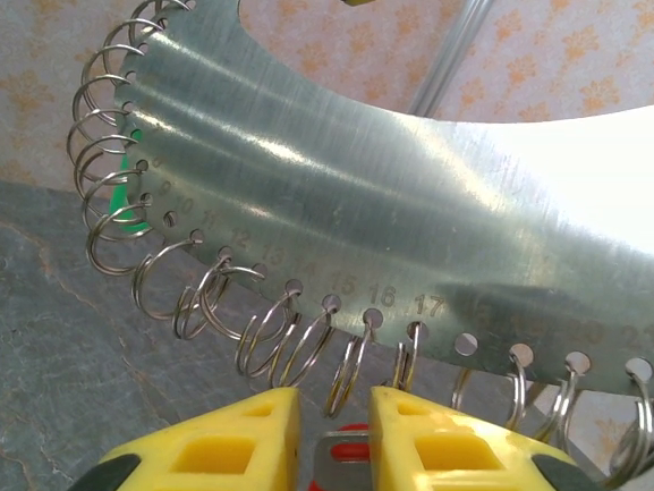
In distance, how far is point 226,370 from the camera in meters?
0.423

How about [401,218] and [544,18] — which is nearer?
[401,218]

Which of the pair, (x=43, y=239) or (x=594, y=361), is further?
(x=43, y=239)

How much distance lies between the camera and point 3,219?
47.8cm

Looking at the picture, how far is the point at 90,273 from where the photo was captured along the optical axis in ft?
1.514

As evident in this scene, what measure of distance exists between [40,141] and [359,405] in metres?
0.537

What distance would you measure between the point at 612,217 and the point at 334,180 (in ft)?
0.185

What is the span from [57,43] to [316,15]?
1.184ft

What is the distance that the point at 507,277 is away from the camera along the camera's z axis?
8.7 cm

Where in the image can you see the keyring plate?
[399, 200]

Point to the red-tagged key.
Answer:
(337, 459)

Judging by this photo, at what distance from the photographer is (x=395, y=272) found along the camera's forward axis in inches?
3.72

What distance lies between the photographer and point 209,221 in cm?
11.1

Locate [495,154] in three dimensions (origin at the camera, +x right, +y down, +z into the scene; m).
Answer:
(0.035, -0.019, 0.092)

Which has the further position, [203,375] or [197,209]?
[203,375]

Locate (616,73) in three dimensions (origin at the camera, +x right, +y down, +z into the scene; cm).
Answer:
(40.7, -24.2, 60.7)

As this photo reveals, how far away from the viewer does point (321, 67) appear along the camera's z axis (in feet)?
2.403

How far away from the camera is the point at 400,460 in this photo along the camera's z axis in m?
0.063

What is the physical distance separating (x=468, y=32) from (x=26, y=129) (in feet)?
2.385
